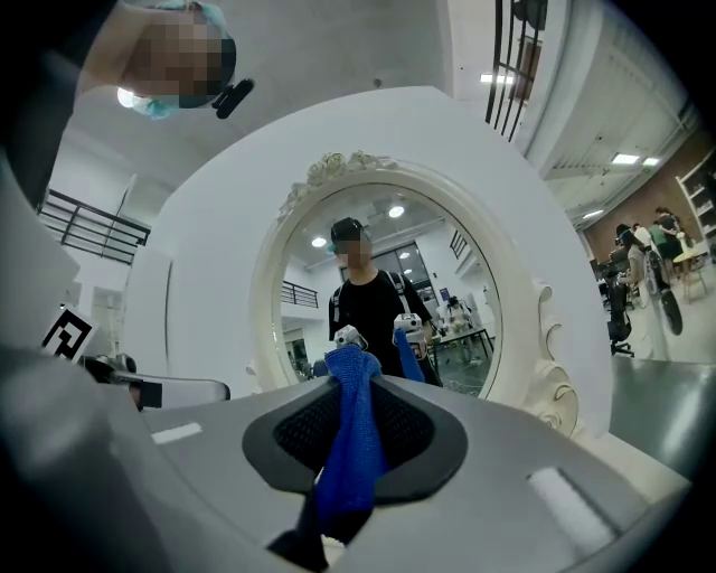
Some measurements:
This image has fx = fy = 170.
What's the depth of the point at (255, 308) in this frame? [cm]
roughly 35.1 centimetres

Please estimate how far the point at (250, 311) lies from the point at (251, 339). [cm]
roughly 6.6 centimetres

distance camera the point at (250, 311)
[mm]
roughly 357 millimetres

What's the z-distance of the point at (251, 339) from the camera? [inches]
roughly 13.8 inches

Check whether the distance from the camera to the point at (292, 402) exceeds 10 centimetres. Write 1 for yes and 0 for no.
0

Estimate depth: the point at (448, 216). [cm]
roughly 29.6 centimetres

